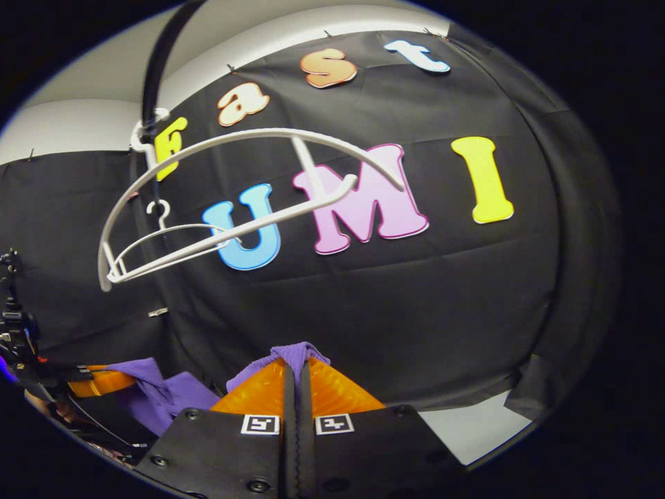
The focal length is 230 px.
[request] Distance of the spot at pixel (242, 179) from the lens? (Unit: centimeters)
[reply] 67.7
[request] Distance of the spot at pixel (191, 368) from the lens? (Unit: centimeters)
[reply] 87.2
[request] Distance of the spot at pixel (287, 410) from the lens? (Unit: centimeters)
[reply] 7.0
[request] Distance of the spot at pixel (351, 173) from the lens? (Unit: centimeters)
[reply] 58.1
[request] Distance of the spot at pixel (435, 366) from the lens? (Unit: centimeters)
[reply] 64.9
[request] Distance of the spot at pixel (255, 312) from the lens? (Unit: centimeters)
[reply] 75.9
